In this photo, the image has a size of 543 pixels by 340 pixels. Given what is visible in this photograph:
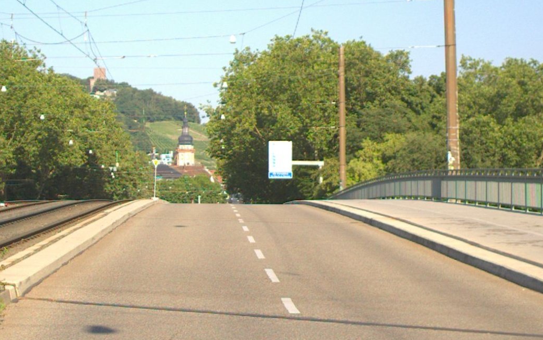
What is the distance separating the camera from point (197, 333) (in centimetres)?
1720

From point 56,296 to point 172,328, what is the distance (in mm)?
4566

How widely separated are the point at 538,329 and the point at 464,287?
232 inches

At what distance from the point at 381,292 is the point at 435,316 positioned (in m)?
3.18

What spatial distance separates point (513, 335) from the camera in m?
17.5

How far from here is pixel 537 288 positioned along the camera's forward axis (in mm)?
23700

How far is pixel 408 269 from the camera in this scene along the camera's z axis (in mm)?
27450

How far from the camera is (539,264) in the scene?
25.9 metres

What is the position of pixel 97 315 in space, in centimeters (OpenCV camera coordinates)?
(-185, 154, 1908)

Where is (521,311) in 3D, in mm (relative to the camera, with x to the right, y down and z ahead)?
(2803, 1574, 20222)

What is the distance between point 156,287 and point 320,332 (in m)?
6.13

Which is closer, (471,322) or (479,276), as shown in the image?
(471,322)

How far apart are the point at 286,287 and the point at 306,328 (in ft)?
18.4

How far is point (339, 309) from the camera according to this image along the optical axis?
802 inches

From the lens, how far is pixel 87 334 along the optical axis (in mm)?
17017

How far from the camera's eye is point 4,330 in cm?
1740

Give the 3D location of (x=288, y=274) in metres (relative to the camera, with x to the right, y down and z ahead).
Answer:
(0.25, 1.52, 26.26)

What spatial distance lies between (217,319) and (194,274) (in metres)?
7.28

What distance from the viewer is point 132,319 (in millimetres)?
18837
